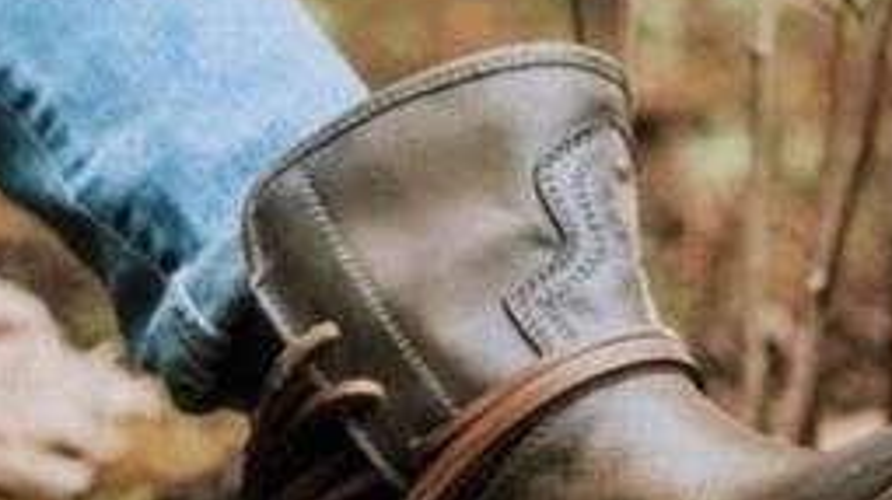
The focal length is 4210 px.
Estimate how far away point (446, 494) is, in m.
1.235
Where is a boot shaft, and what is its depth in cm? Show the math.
Position in the image: (456, 232)
Opposite edges: (285, 337), (627, 103)
Size in the image = sqrt((627 - 285)^2 + (337 - 103)^2) = 414 px
Actual size: about 12.4 cm
Distance = focal length * actual size / size in the image = 4210 * 12.4 / 414 = 126.1 cm
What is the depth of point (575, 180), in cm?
126.3
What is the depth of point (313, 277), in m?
1.260
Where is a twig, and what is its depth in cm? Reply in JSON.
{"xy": [879, 71], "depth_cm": 154.6}
